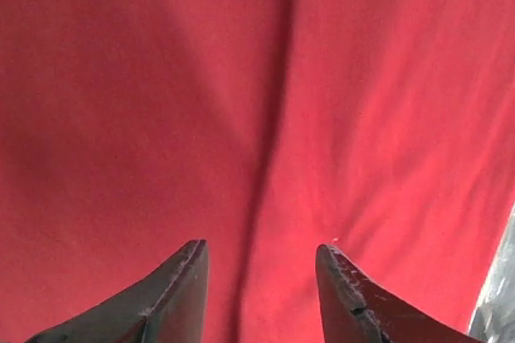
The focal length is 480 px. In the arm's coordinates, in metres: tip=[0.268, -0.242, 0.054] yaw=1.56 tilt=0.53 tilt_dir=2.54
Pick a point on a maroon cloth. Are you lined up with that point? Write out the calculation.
Maroon cloth: at (270, 78)
Where the gripper would land: (233, 206)
Gap right in the image: about 0.012 m
Gap up in the image: about 0.048 m
Image right, in the arm's axes = (cos(yaw), sin(yaw)) = (cos(1.56), sin(1.56)) = (0.011, 1.000)
Image up, in the arm's axes = (-sin(yaw), cos(yaw)) = (-1.000, 0.011)
Move = gap right * image right + gap up * image up = 0.012 * (0.011, 1.000) + 0.048 * (-1.000, 0.011) = (-0.048, 0.013) m
Target = tip + move = (0.268, -0.242) + (-0.048, 0.013) = (0.220, -0.229) m
Length of the move = sqrt((-0.048)^2 + 0.013^2) = 0.050 m
Lined up (within 0.02 m)? 0.050 >= 0.02, so no
